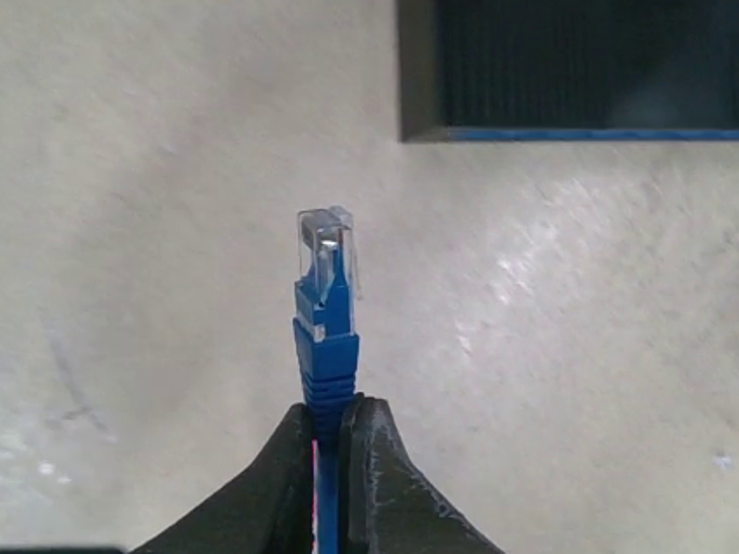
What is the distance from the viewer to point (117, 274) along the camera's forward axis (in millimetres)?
192

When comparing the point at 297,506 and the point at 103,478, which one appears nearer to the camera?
the point at 297,506

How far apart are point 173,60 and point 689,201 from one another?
0.537 feet

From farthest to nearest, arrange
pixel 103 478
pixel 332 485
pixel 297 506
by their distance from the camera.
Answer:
pixel 103 478
pixel 332 485
pixel 297 506

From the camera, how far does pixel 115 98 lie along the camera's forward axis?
191 mm

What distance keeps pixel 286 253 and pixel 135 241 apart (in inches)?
1.55

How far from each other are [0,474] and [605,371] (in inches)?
6.86

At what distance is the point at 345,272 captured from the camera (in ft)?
0.436

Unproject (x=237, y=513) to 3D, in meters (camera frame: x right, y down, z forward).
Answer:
(-0.015, 0.028, 0.087)

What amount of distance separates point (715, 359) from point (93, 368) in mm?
194

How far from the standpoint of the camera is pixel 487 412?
22.3 cm

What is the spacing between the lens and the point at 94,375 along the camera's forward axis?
0.629 feet

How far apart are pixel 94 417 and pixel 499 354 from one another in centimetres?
11.4

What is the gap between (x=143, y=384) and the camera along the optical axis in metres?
0.195

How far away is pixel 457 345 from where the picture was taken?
0.720 feet

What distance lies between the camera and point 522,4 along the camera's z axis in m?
0.191

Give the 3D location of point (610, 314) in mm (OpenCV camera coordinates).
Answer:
(76, 12, 234)

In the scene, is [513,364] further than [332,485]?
Yes

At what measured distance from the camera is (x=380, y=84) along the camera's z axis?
0.689 ft

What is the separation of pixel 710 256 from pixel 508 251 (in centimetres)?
7.4

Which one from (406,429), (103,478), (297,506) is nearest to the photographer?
(297,506)

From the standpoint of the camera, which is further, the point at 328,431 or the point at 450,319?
the point at 450,319

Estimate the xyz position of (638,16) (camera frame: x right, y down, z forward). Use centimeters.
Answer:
(7.3, -7.1, 20.2)
